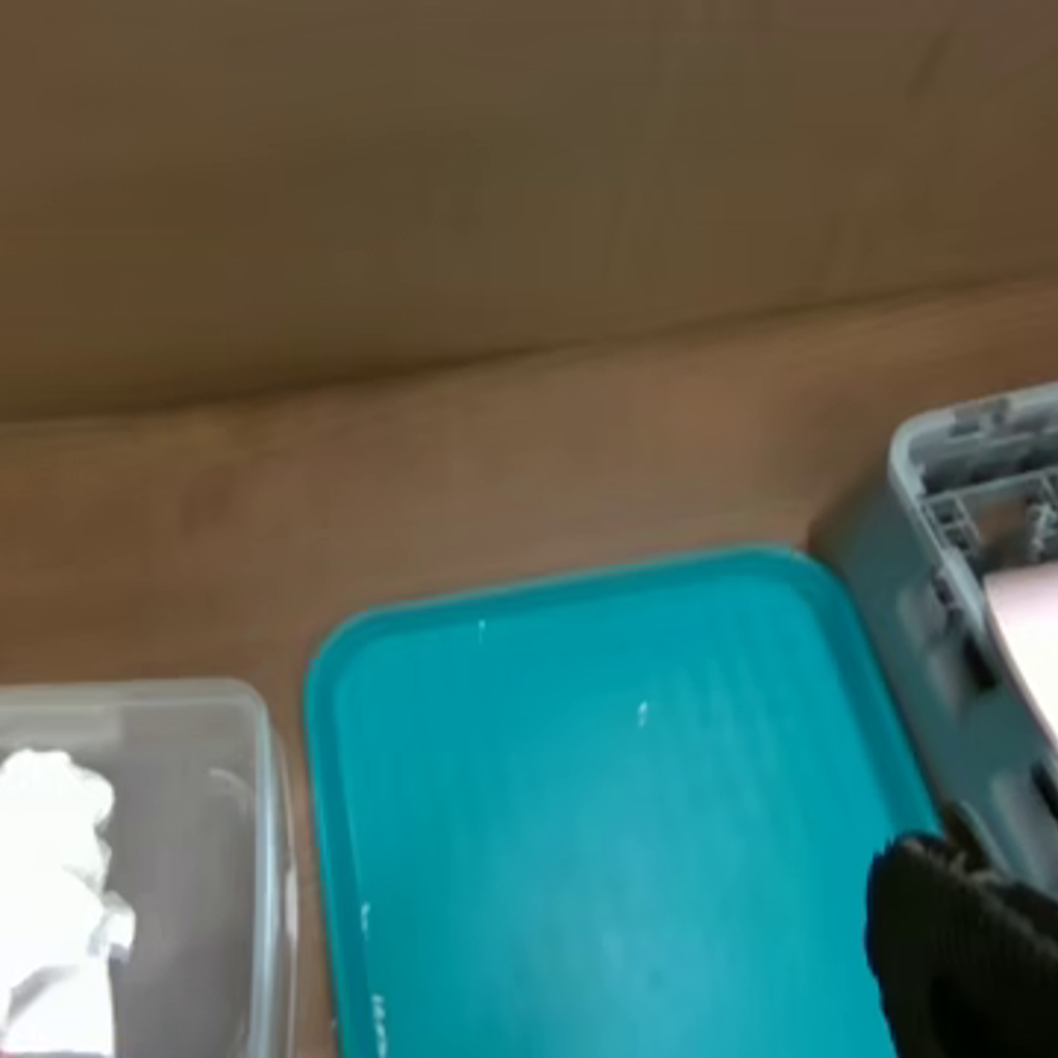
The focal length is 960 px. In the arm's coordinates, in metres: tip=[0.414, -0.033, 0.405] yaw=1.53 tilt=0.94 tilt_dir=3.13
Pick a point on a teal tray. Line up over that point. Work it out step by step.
Teal tray: pixel (621, 789)
Going straight down, the gripper lands at: (440, 994)
Gap right in the picture ~ 0.094 m
Gap up in the picture ~ 0.098 m
Picture right, in the arm's axes = (cos(yaw), sin(yaw)) = (cos(1.53), sin(1.53)) = (0.041, 0.999)
Picture up, in the arm's axes = (-sin(yaw), cos(yaw)) = (-0.999, 0.041)
Move = gap right * picture right + gap up * picture up = 0.094 * (0.041, 0.999) + 0.098 * (-0.999, 0.041) = (-0.094, 0.098) m
Target = tip + move = (0.414, -0.033) + (-0.094, 0.098) = (0.320, 0.065) m
Length of the move = sqrt((-0.094)**2 + 0.098**2) = 0.136 m
Lined up before the move (within 0.02 m)? 0.136 >= 0.02, so no
